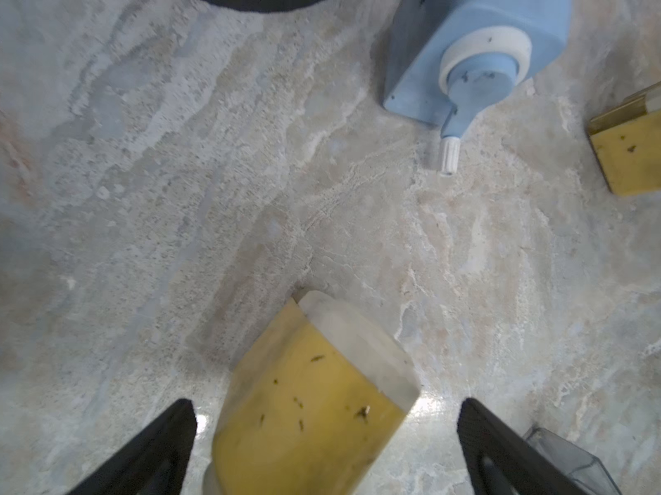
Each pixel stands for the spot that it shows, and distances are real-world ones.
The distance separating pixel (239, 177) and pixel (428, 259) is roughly 12.5 centimeters.
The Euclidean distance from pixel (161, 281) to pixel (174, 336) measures 2.8 centimeters.
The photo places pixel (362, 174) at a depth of 17.2 centimeters.
